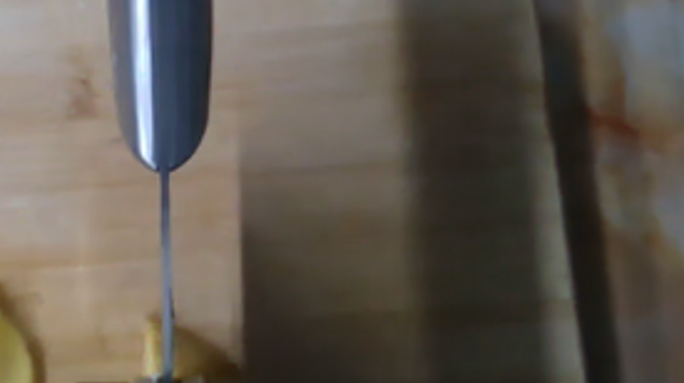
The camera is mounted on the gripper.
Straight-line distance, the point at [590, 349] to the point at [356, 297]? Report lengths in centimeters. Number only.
7.2
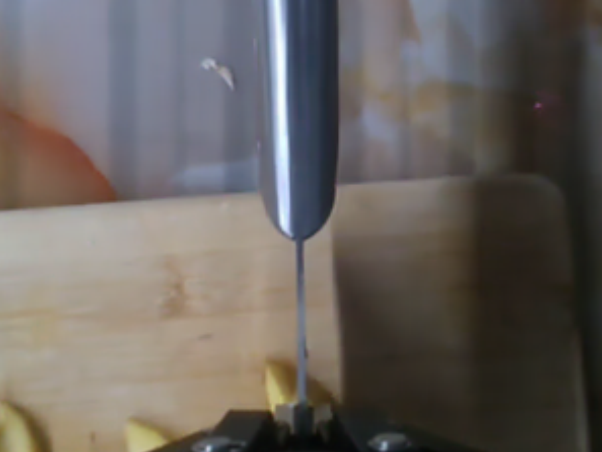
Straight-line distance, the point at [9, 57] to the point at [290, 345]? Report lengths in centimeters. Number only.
14.0
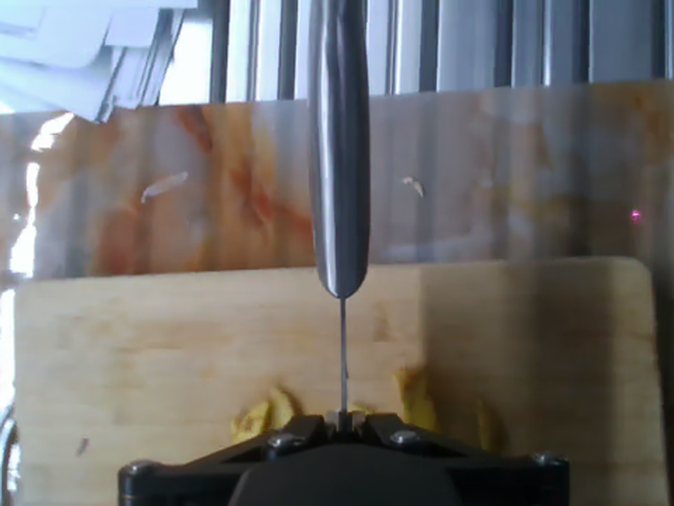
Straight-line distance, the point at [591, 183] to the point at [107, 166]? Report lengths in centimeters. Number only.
27.0
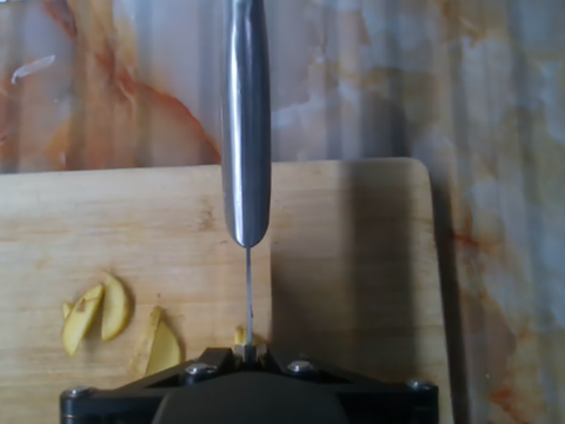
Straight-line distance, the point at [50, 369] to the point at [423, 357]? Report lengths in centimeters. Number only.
20.7
